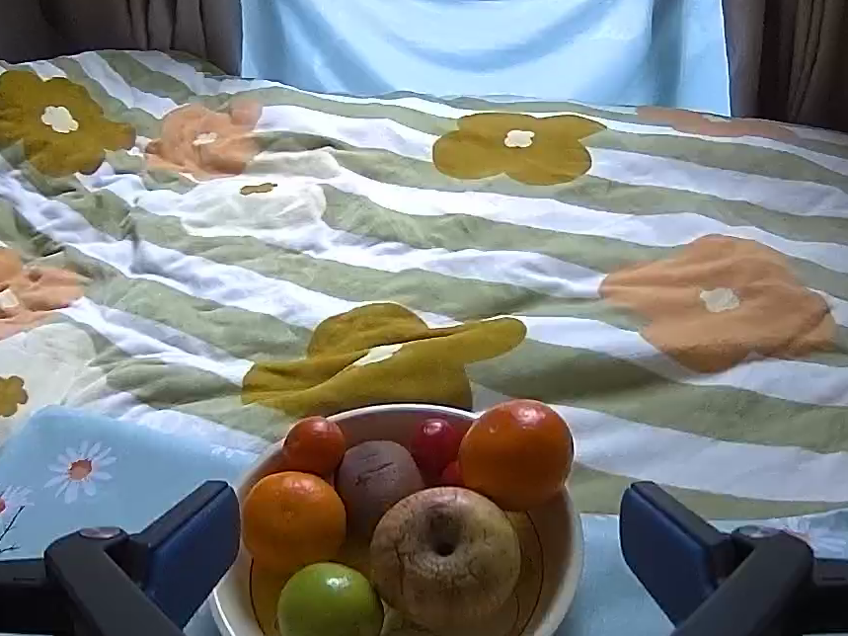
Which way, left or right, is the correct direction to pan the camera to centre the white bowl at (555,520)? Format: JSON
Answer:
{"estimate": "right"}
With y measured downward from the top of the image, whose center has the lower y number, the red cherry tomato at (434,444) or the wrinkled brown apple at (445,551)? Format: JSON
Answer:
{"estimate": "the red cherry tomato"}
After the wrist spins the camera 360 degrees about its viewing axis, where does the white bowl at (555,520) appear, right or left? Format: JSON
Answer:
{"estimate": "right"}
